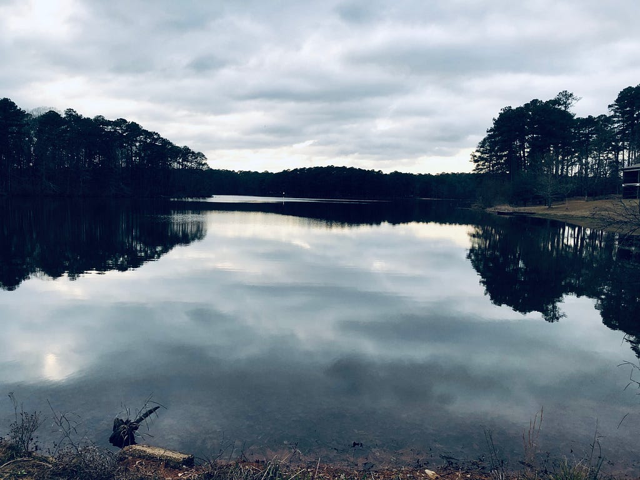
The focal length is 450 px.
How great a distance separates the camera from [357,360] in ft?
37.6

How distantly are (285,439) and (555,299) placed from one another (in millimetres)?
15256

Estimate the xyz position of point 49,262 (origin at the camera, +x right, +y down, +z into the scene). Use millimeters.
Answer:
(-14567, 1227, 24172)

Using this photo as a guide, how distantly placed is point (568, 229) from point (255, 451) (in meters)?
51.4

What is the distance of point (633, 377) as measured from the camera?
1090cm

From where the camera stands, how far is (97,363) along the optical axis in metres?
10.9

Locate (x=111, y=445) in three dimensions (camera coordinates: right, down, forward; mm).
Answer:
(-3414, 3363, 7363)

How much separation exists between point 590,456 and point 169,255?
976 inches

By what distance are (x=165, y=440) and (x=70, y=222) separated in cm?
4409

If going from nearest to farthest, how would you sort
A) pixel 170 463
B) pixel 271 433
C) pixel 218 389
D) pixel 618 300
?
pixel 170 463, pixel 271 433, pixel 218 389, pixel 618 300

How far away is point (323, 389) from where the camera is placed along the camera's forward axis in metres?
9.68

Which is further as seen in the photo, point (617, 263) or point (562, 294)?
point (617, 263)

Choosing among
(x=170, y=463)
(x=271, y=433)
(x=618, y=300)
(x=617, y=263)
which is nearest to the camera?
(x=170, y=463)

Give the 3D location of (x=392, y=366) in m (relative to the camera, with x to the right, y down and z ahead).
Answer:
(1.80, 3.13, 11.10)

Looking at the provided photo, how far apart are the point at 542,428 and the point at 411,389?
2589 mm

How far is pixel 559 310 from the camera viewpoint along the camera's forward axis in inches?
670

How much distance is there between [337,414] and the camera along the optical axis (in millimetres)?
8617

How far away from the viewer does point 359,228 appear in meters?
50.7

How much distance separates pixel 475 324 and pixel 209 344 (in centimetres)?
871

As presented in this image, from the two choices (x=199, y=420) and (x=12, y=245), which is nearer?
(x=199, y=420)

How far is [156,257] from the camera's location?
88.8 feet

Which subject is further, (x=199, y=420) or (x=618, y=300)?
(x=618, y=300)

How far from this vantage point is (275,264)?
26.1 meters
